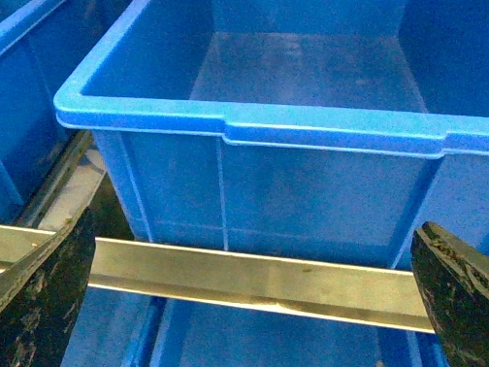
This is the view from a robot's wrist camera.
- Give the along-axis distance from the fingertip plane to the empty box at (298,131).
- Approx. 4.3 in.
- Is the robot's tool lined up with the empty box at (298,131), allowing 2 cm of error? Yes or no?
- No.
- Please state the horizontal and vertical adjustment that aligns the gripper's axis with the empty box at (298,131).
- 1.3 in right / 1.2 in down.
